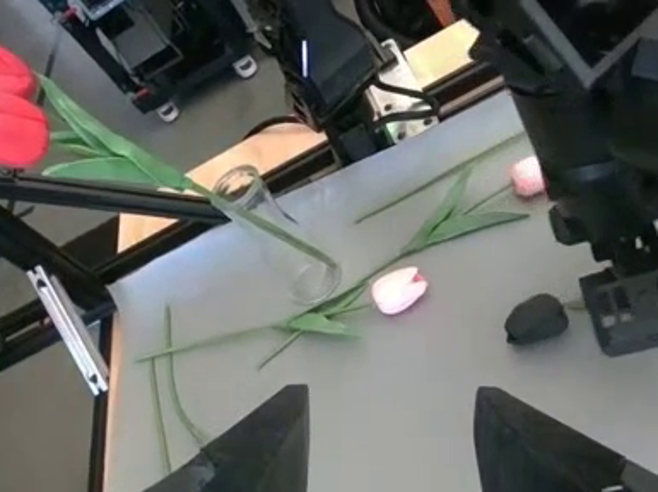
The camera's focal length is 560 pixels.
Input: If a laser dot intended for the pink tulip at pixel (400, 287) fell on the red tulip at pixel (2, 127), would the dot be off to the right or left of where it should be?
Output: left
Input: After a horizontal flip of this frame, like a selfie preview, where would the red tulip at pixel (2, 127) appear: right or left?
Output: right
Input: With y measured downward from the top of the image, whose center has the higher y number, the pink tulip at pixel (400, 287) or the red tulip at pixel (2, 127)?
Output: the pink tulip
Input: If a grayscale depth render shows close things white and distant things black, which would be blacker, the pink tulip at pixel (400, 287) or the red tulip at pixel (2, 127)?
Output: the pink tulip
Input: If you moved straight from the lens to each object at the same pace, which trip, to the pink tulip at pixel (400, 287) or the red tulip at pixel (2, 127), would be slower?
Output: the pink tulip
